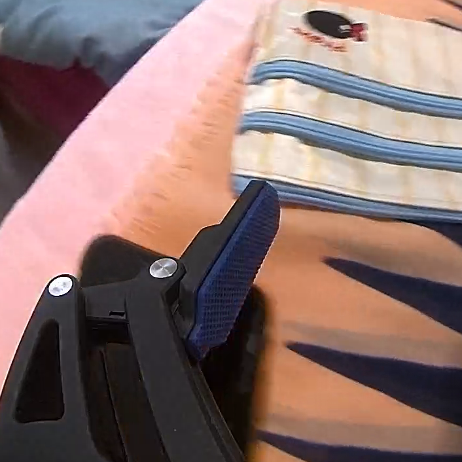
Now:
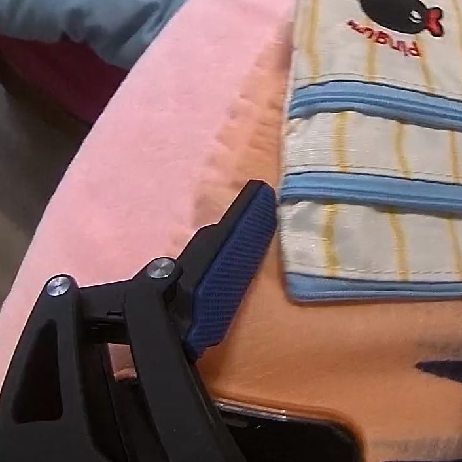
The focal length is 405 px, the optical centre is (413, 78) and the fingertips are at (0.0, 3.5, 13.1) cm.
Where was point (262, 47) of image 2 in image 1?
[233, 46]
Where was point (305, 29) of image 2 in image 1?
[264, 33]
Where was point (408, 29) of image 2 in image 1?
[337, 35]
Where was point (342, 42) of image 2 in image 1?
[287, 40]
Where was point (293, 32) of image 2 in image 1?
[256, 35]
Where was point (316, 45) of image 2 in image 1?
[270, 42]
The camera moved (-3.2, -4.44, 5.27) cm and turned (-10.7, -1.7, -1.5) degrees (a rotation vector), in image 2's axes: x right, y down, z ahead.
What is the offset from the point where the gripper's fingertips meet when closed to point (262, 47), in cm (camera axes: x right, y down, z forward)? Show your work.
In image 1: (233, 46)
Lens distortion: noticeable, but triangulation still works here
With the camera's turn undone = (233, 46) rotated by (10.7, 1.7, 1.5) degrees = (243, -36)
Disparity in y = -36 - 47 = -83 px
Pixels from centre = -36 - 78 = -114 px
Depth = (focal length * move down - pixels from centre * move ahead) / disparity = (405 * (-4.44) - (-114) * 5.27) / (-83) = (-1798.2 - (-600.78)) / (-83) = -1197.42 / (-83) = 14.4 cm
Right of the camera ≈ -5.7 cm
Down from the camera ≈ -1.2 cm
From the fingertips = (right, down, depth) - fingertips = (-5.7, -1.2, 14.4) - (0.0, 3.5, 13.1) = (-5.7, -4.7, 1.3) cm
Between the fingers? no
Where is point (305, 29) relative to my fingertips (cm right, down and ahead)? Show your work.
In image 1: (264, 33)
Lens distortion: small
With the camera's turn undone = (264, 33) rotated by (10.7, 1.7, 1.5) degrees = (274, -49)
Disparity in y = -49 - 29 = -78 px
Pixels from centre = -49 - 78 = -127 px
Depth = (focal length * move down - pixels from centre * move ahead) / disparity = (405 * (-4.44) - (-127) * 5.27) / (-78) = (-1798.2 - (-669.29)) / (-78) = -1128.91 / (-78) = 14.5 cm
Right of the camera = (x - centre x) * depth / focal length = (305 - 413) * 14.5 / 405 = -3.9 cm
Down from the camera = (y - centre y) * depth / focal length = (29 - 78) * 14.5 / 405 = -1.8 cm
From the fingertips = (right, down, depth) - fingertips = (-3.9, -1.8, 14.5) - (0.0, 3.5, 13.1) = (-3.9, -5.3, 1.4) cm
Between the fingers? no
